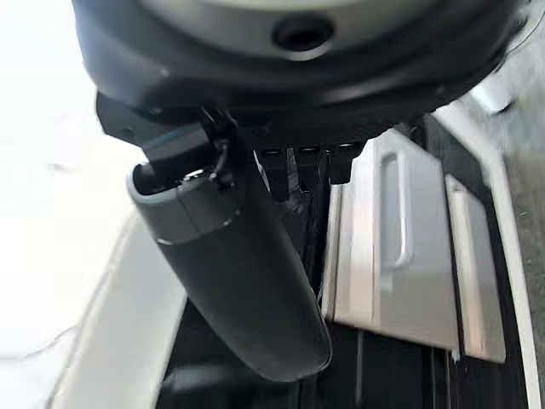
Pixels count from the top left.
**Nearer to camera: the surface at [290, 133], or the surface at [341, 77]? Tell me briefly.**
Should be the surface at [341, 77].

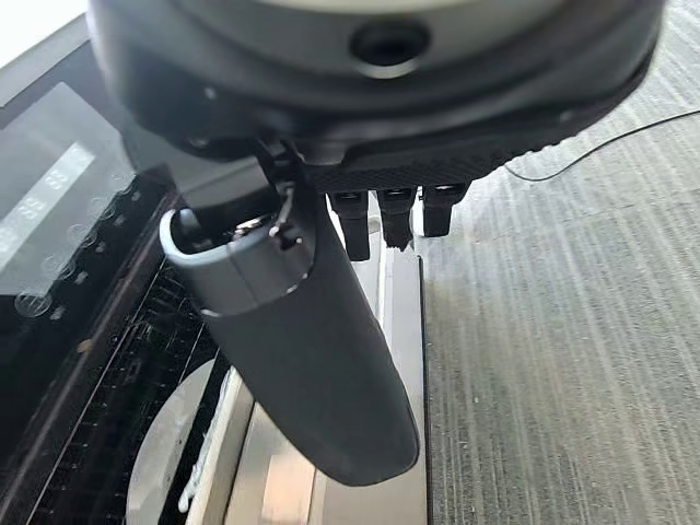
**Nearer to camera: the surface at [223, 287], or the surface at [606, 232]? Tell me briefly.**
Should be the surface at [223, 287].

